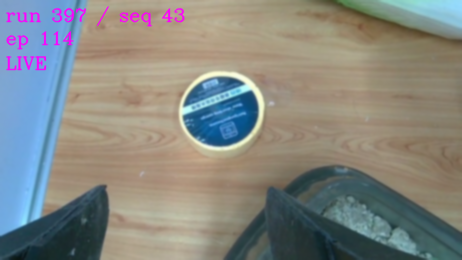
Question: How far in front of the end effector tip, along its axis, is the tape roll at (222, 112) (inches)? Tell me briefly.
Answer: Estimated 8.5 inches.

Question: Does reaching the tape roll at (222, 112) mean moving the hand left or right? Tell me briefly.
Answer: Right, no doubt.

